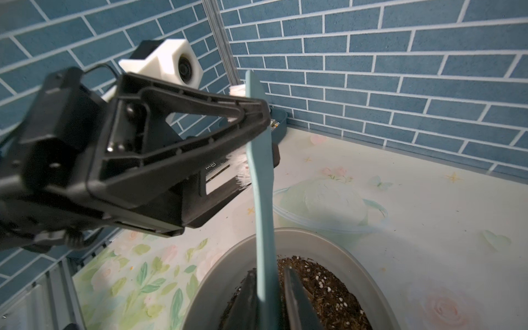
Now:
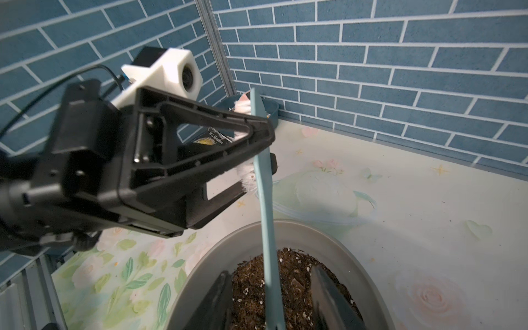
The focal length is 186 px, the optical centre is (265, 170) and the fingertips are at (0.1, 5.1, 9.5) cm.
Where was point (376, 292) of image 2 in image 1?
[384, 303]
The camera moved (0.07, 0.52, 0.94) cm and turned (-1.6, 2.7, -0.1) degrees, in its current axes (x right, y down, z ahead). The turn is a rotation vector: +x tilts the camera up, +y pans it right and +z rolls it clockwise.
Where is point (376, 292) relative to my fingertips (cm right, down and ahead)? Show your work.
In image 1: (384, 303)
Lens distortion: small
With the camera's turn undone = (384, 303) rotated by (1.6, -2.7, 0.1) degrees = (370, 292)
Shift in x = 370 - 376 = -6 px, too small to triangulate
Depth ~ 17.5 cm
Right of the camera ~ 10.4 cm
Down from the camera ~ 10.8 cm
Offset = (right, down, depth) - fingertips = (10.4, 10.8, 17.5) - (0.1, 5.1, 9.5) = (10.3, 5.7, 8.0) cm
Between the fingers? no
